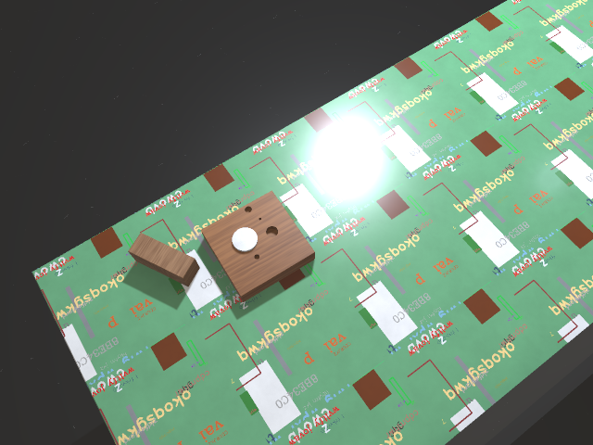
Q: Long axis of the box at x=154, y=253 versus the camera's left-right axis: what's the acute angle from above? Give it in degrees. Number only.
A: 26
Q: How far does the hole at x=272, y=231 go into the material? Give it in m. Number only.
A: 0.014
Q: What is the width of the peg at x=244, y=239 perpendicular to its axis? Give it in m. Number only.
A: 0.054
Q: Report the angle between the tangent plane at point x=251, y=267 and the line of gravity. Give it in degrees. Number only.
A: 90
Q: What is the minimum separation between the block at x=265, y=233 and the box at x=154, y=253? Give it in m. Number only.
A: 0.041
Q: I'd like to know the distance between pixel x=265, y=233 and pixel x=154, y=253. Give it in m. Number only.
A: 0.234
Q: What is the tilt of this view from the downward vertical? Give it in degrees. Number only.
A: 25
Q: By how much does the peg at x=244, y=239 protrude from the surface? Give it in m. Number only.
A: 0.007
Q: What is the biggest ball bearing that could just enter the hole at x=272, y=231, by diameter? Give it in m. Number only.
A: 0.026
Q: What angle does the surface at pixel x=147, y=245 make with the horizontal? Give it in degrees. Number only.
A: 0
